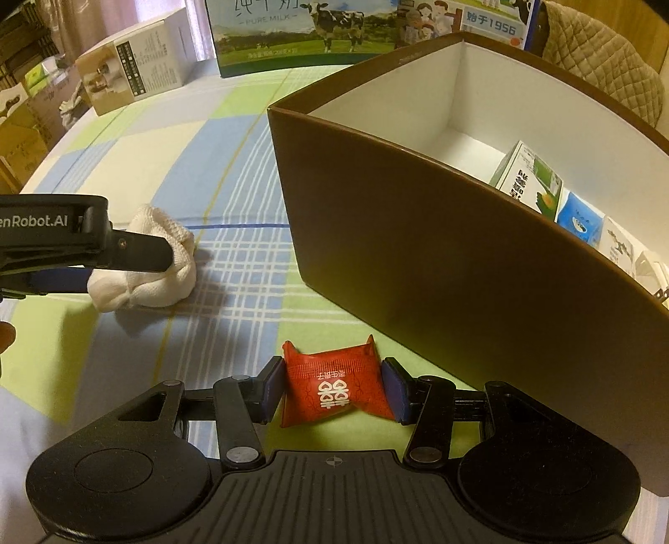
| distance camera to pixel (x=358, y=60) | 38.9 centimeters |
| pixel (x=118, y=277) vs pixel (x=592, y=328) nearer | pixel (x=592, y=328) |
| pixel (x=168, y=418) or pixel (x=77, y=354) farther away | pixel (x=77, y=354) |
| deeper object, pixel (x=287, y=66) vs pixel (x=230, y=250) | pixel (x=287, y=66) |
